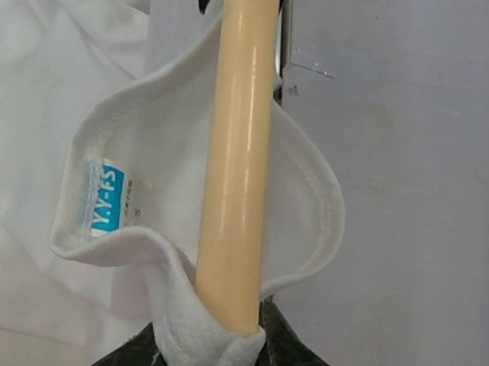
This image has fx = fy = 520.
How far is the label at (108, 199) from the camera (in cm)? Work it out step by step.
True size ~ 1.1 cm
Opposite edges: (96, 197), (130, 203)
Size in the image = sqrt((130 - 96)**2 + (203 - 197)**2) = 35 px
Distance = focal length * true size / size in the image = 520 * 1.1 / 35 = 16.3 cm
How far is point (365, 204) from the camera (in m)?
0.436
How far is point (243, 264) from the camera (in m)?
0.115
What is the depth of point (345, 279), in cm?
43.2
